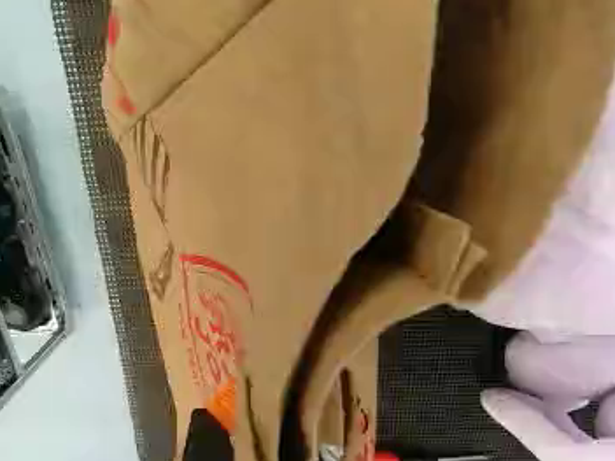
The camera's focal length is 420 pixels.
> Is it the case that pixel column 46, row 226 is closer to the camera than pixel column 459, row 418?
No.
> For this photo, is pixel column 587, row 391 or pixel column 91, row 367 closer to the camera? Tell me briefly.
Looks like pixel column 587, row 391.
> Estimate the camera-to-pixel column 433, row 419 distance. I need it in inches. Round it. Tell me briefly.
Pixel column 433, row 419 sits about 17 inches away.
